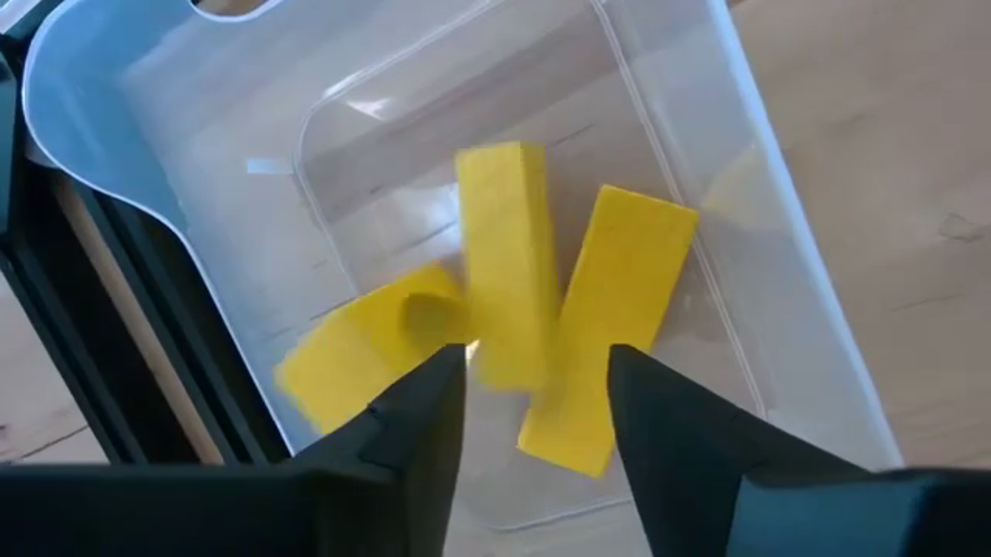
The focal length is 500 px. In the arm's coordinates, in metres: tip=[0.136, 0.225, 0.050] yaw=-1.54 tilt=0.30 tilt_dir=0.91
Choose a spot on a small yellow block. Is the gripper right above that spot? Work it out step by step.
Small yellow block: at (641, 229)
Spot straight below the gripper: (567, 322)
Error right in the picture ≈ 0.021 m
Error up in the picture ≈ 0.028 m
Picture right, in the arm's axes = (cos(yaw), sin(yaw)) = (cos(-1.54), sin(-1.54)) = (0.031, -1.000)
Picture up, in the arm's axes = (-sin(yaw), cos(yaw)) = (1.000, 0.031)
Move = error right · picture right + error up · picture up = 0.021 · (0.031, -1.000) + 0.028 · (1.000, 0.031) = (0.029, -0.020) m
New position = tip + move = (0.136, 0.225) + (0.029, -0.020) = (0.165, 0.205) m
Length of the move = √(0.029² + (-0.020)²) = 0.035 m
Lined up (within 0.02 m)? 0.035 ≥ 0.02, so no
